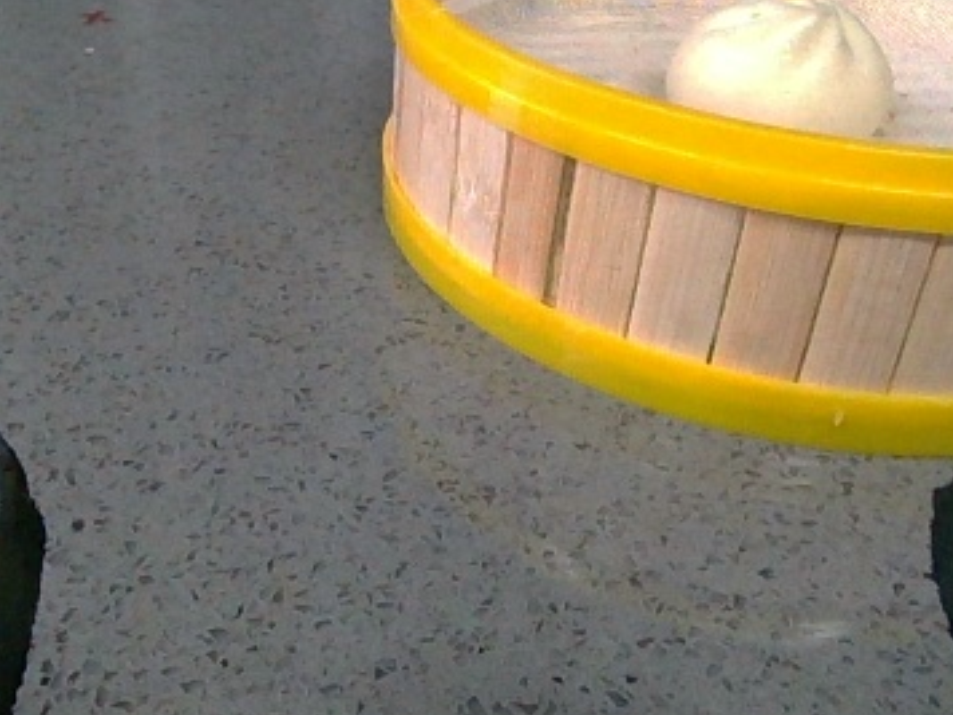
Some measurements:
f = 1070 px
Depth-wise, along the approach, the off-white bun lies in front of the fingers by 18.3 cm.
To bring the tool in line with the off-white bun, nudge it right.
